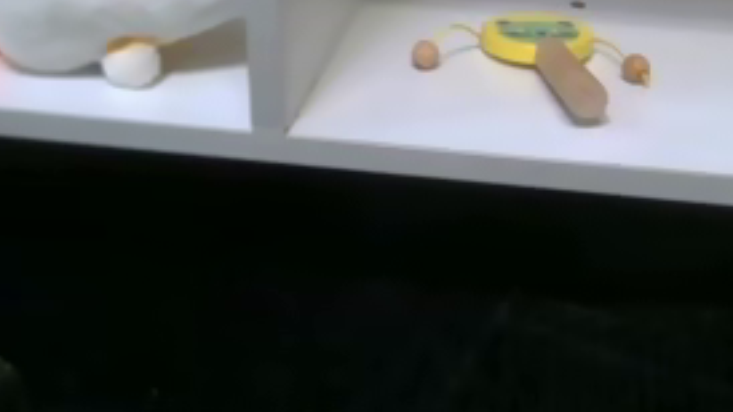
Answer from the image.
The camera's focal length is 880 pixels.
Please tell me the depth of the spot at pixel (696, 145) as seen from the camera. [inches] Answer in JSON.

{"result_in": 13}

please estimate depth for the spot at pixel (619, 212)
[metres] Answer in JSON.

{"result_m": 0.43}

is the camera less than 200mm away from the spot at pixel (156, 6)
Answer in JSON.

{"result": false}

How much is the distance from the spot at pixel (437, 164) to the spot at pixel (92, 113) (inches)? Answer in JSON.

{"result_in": 5}

